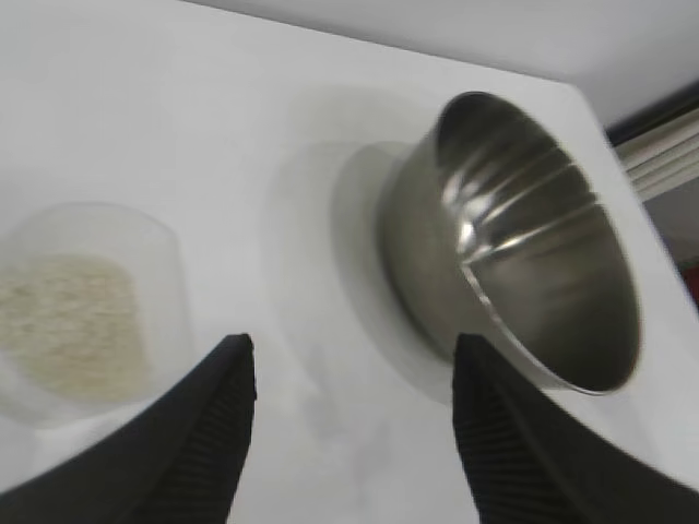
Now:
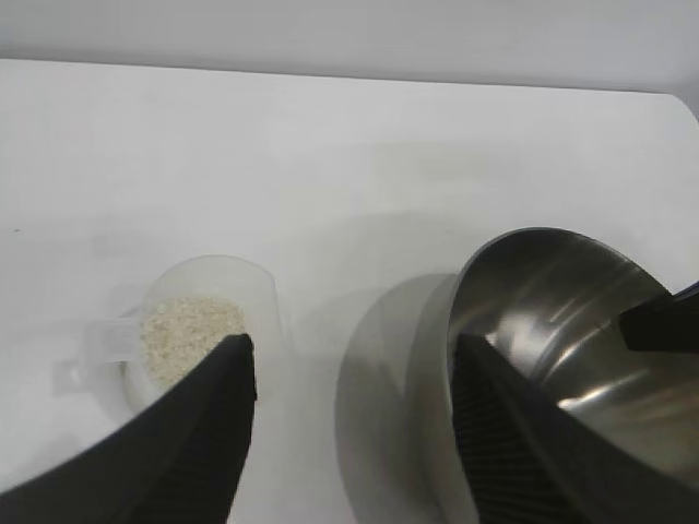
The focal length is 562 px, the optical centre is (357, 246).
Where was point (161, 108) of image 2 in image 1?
[30, 22]
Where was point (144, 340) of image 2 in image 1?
[1, 307]
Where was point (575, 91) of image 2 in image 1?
[488, 67]
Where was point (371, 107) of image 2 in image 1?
[287, 57]
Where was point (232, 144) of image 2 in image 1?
[122, 77]
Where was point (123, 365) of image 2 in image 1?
out of view
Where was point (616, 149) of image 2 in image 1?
hidden
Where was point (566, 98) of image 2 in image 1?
[480, 74]
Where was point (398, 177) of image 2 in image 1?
[313, 136]
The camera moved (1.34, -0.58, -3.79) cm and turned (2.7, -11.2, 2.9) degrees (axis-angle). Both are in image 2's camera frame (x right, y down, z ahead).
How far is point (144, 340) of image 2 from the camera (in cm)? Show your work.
Match in image 1: (1, 307)
Lens distortion: small
With the camera's turn undone = (1, 307) rotated by (-2.7, 11.2, -2.9) degrees = (142, 341)
Disparity in x = 142 - 144 = -2 px, too small to triangulate
Depth by eye ≈ 27.5 cm
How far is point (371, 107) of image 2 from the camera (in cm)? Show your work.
Match in image 1: (287, 57)
Lens distortion: small
With the camera's turn undone = (287, 57) rotated by (-2.7, 11.2, -2.9) degrees = (389, 88)
Disparity in y = 88 - 107 = -19 px
Pixels from centre = 88 - 246 = -158 px
Depth = (focal length * move down - pixels from centre * move ahead) / disparity = (562 * (-0.58) - (-158) * (-3.79)) / (-19) = (-325.96 - 598.82) / (-19) = -924.78 / (-19) = 48.7 cm
